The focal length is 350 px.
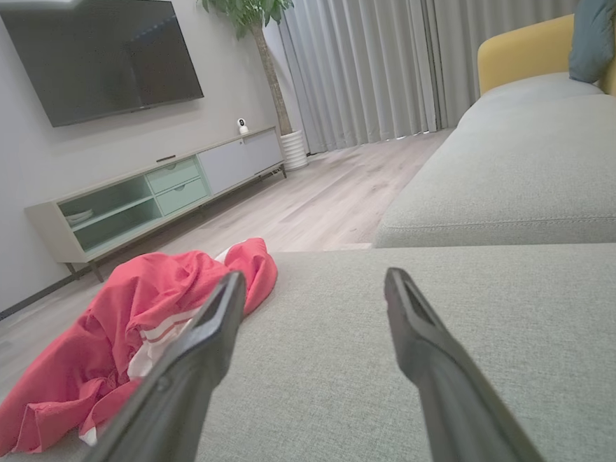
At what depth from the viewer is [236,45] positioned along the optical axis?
11.304ft

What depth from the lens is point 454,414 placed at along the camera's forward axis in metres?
0.063

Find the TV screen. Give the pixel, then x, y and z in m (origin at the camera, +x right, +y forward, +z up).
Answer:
(101, 57), at (-1.343, 2.284, 1.125)

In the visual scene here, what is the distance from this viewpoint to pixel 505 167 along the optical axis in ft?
2.208

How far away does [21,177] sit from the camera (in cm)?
195.7

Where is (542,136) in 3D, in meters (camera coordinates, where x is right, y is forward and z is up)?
(0.555, 0.818, 0.225)

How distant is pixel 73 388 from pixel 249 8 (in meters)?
3.625

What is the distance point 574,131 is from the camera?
2.625ft

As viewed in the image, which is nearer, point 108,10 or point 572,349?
point 572,349

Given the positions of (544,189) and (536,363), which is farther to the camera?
(544,189)

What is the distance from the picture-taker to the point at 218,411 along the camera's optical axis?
0.891 ft

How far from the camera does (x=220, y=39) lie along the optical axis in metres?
3.280

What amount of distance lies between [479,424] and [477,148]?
0.941 m

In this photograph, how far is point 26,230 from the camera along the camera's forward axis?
1957mm

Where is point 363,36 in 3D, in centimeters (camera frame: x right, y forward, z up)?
(56.2, 358.8, 196.0)

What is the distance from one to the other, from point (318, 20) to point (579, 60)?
291.9 cm

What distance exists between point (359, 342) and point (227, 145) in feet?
8.764

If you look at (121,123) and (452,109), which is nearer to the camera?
(121,123)
